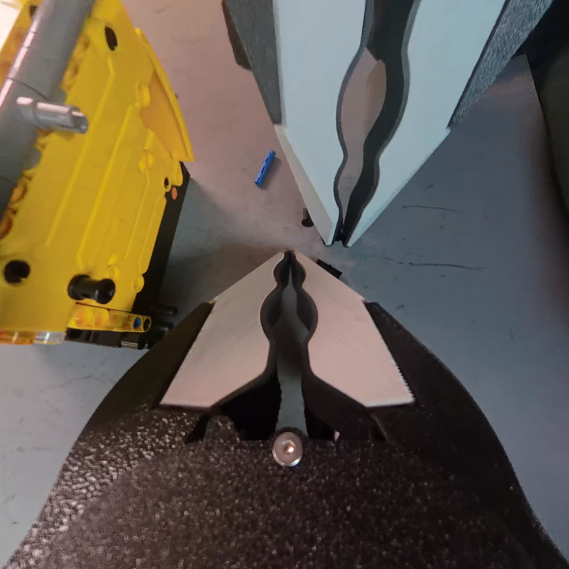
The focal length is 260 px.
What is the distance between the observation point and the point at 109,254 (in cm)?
9.6

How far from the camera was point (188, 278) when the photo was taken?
15.3 cm

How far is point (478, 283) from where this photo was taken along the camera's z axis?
0.491 ft

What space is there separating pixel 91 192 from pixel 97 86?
27mm

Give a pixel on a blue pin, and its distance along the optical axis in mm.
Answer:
[265, 169], 162 mm

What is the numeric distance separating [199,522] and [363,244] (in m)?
0.14

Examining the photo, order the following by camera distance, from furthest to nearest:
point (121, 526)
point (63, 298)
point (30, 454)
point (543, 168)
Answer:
point (543, 168)
point (30, 454)
point (63, 298)
point (121, 526)

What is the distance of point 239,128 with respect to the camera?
0.17 metres

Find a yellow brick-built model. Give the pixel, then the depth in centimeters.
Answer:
(92, 188), 7.4 centimeters

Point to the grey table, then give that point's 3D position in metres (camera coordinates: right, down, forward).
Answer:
(457,205), at (0.109, -0.050, 0.161)

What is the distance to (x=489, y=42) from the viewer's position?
7.4 centimetres

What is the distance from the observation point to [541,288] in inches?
5.84

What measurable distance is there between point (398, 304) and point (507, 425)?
0.268 ft

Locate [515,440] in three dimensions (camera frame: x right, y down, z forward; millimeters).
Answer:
(119, 79, 132)

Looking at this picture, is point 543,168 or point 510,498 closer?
point 510,498

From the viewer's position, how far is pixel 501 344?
142 millimetres

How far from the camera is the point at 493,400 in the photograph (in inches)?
5.36

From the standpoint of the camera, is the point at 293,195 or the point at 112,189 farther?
the point at 293,195

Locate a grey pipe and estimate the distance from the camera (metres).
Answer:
(41, 69), 0.057 metres

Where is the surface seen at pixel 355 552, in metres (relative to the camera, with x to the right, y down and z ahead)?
(0.011, 0.040, 0.040)

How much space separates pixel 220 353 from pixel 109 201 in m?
0.06
